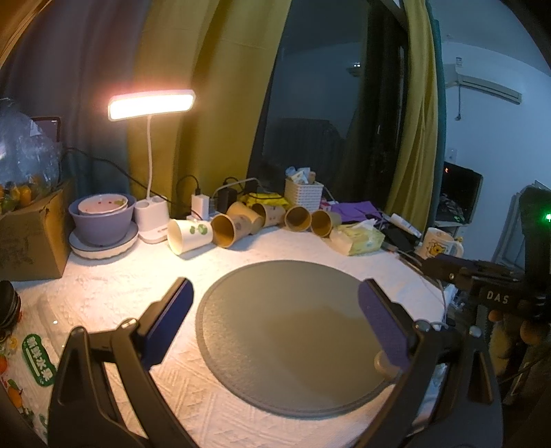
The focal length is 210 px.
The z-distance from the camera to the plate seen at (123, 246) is 337 mm.
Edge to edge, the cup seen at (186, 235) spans 58 mm.
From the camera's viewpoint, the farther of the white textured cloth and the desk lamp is the desk lamp.
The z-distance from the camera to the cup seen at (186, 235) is 378 mm.
